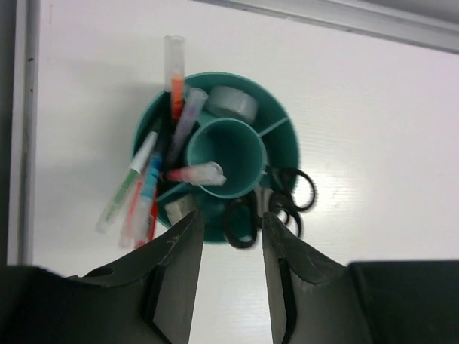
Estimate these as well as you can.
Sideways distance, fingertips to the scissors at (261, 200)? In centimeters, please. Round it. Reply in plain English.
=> The lateral offset of the scissors at (261, 200) from the gripper fingertips is 2 cm right.
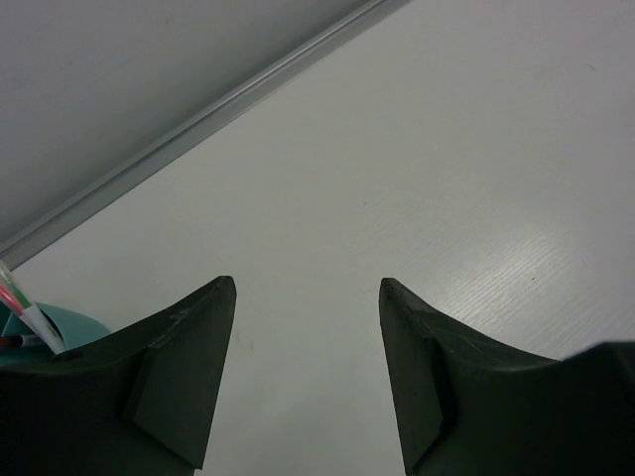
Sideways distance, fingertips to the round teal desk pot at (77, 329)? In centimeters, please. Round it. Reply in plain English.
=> The lateral offset of the round teal desk pot at (77, 329) from the gripper fingertips is 20 cm left.
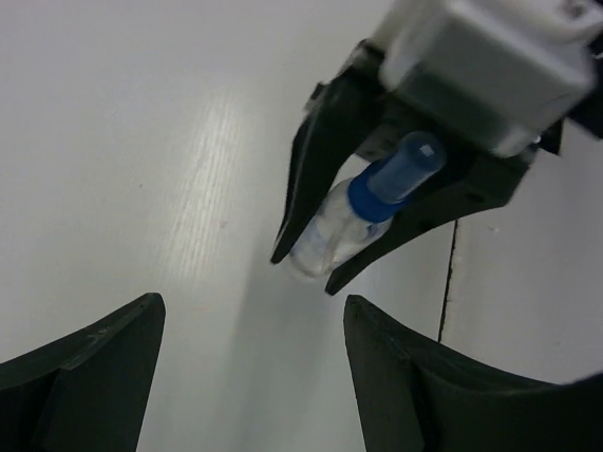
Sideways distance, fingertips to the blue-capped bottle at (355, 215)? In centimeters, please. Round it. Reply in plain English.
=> The lateral offset of the blue-capped bottle at (355, 215) from the gripper fingertips is 4 cm right.
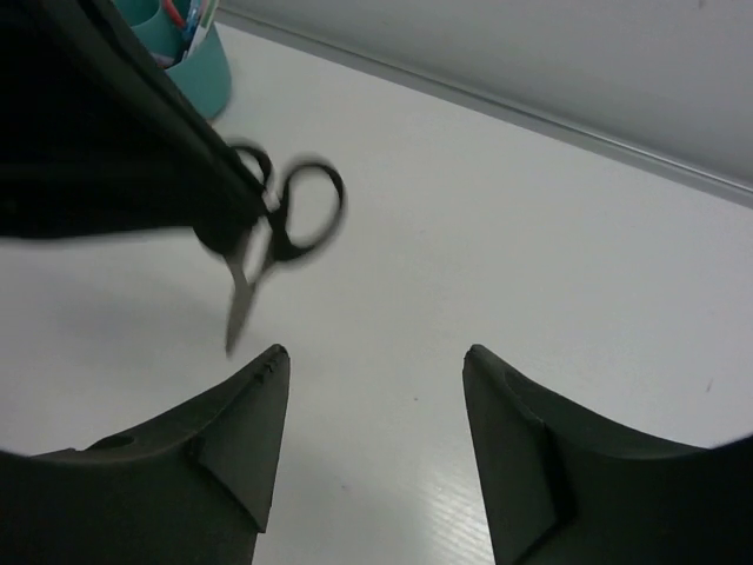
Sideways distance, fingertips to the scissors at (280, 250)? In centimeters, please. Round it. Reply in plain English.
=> The lateral offset of the scissors at (280, 250) from the gripper fingertips is 4 cm left.
